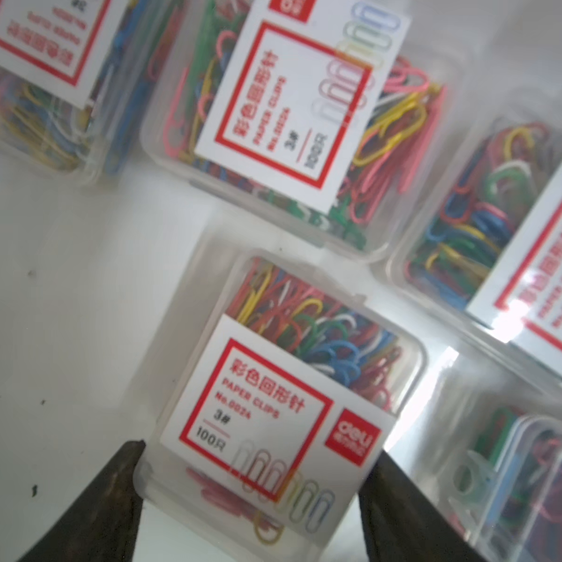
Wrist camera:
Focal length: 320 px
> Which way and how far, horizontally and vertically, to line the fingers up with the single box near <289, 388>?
Right by 0.4 inches, then up by 1.2 inches
